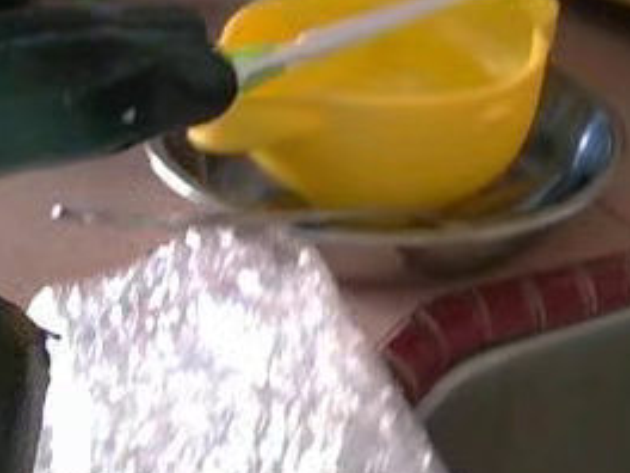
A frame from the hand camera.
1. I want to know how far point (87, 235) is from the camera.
329 mm.
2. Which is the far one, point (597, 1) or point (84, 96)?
Point (597, 1).
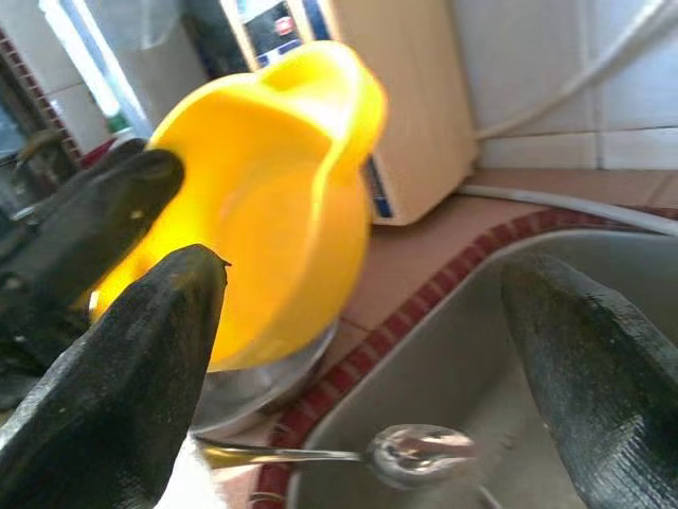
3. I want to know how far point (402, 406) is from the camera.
313 mm.
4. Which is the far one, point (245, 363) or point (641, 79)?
Point (641, 79).
